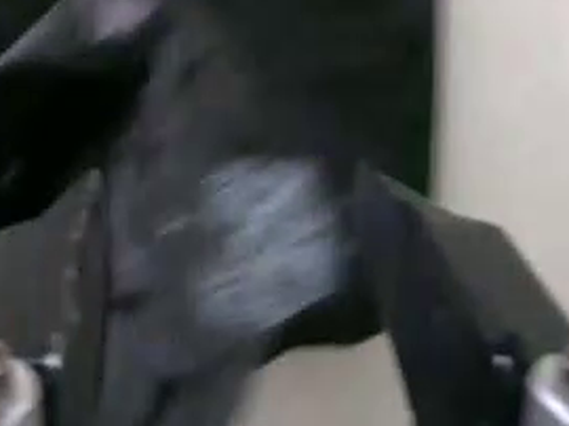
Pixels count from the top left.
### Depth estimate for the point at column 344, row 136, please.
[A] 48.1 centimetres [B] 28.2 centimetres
A

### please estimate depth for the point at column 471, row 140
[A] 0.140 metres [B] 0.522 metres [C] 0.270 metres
B

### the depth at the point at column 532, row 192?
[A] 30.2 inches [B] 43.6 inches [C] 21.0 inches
C

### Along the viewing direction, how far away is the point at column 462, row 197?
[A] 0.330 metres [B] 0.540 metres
B

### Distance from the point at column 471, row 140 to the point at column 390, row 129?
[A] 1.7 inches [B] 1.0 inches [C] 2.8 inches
C

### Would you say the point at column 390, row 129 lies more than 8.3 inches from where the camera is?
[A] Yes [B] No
A

